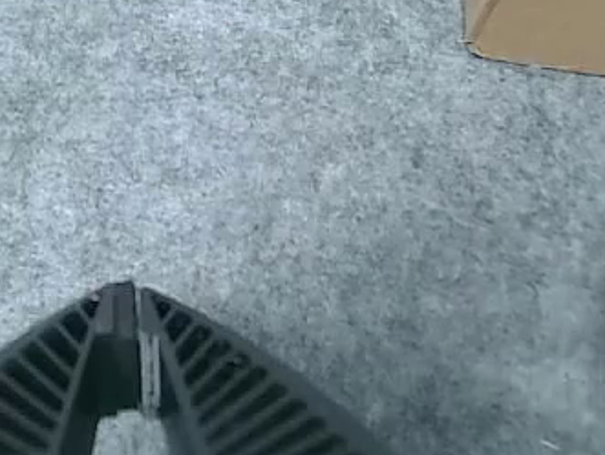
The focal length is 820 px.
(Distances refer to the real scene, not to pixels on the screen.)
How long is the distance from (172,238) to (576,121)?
112 mm

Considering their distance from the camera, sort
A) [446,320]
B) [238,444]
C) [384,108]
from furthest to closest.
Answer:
[384,108] > [446,320] > [238,444]

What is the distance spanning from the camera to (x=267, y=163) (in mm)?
205

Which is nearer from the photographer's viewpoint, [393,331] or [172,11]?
[393,331]

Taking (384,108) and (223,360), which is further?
(384,108)

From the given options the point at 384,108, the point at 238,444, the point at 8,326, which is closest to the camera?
the point at 238,444

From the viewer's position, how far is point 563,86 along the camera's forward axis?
23.3cm

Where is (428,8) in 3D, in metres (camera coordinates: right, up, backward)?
(0.036, 0.062, -0.237)

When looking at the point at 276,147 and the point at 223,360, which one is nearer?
the point at 223,360

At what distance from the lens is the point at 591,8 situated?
21.2 centimetres

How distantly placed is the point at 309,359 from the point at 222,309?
22 mm

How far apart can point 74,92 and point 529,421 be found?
0.428 ft

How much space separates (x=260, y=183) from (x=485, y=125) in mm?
63

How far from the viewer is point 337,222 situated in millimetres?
201

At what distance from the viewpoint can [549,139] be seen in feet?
0.73

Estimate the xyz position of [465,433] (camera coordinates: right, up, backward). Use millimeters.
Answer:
(34, -43, -185)

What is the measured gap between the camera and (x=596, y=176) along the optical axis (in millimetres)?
221

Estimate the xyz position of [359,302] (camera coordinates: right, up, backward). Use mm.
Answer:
(13, -17, -194)

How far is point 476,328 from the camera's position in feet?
0.64

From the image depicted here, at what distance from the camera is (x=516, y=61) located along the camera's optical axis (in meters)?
0.23

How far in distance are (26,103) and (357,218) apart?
8.7 centimetres

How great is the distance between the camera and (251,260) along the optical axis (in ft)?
0.63
